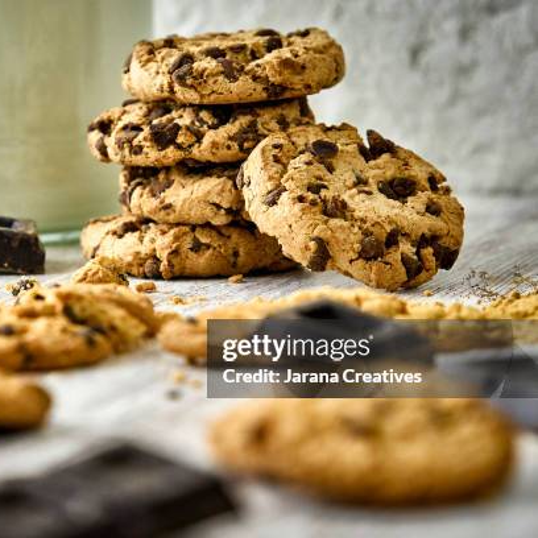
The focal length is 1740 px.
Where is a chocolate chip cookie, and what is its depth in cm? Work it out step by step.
Pixel: (371, 446)
Edge pixels: (210, 438), (513, 454)
Size in pixels = √((513 − 210)² + (454 − 438)²) = 303 px
Real size ≈ 5.6 cm
Depth = focal length × real size / size in pixels = 1740 × 5.6 / 303 = 32.2 cm
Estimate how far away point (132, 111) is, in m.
0.497
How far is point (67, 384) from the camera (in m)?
0.381
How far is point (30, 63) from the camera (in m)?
0.522
